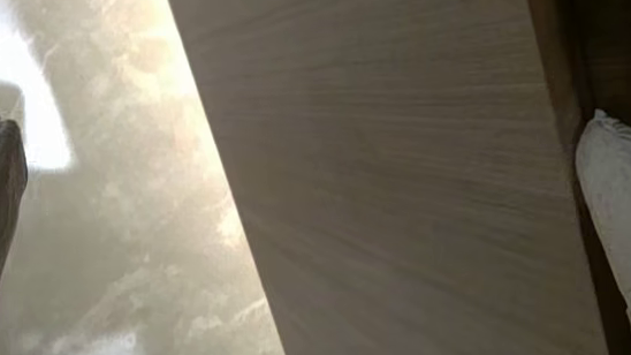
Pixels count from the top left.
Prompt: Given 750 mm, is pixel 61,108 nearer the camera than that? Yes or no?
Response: Yes.

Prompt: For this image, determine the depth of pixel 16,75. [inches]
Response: 21.1

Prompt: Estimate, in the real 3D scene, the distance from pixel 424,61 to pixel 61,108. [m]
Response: 0.454

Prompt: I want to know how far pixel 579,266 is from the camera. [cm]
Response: 12.6

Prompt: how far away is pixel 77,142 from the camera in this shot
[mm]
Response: 556

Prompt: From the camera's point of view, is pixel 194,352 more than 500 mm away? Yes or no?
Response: Yes.

